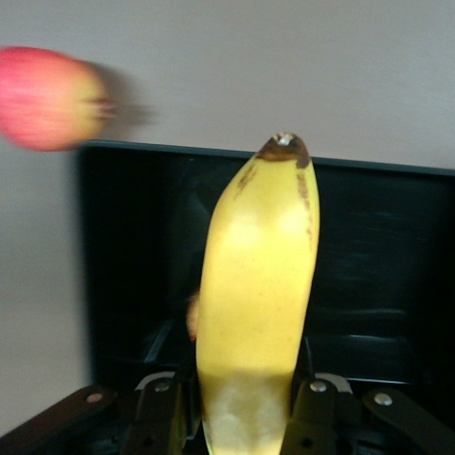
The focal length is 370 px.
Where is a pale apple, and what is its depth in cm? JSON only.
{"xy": [37, 99], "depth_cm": 24.3}
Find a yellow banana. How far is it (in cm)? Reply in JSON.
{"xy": [257, 284], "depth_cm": 11.0}
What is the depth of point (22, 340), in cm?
37.7
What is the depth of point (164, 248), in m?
0.344
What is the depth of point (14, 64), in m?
0.240
